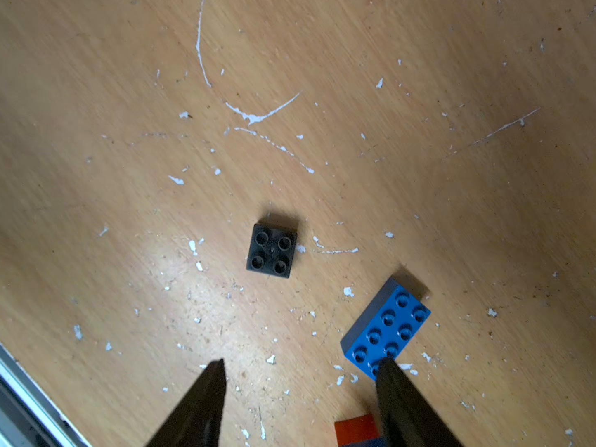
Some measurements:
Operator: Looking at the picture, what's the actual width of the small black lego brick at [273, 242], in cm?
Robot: My estimate is 3 cm.
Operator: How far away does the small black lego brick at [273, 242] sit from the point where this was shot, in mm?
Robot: Maybe 195 mm.
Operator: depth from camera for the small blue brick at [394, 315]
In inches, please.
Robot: 8 in from the camera.
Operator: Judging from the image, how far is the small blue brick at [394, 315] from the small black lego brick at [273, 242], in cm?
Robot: Close to 10 cm.
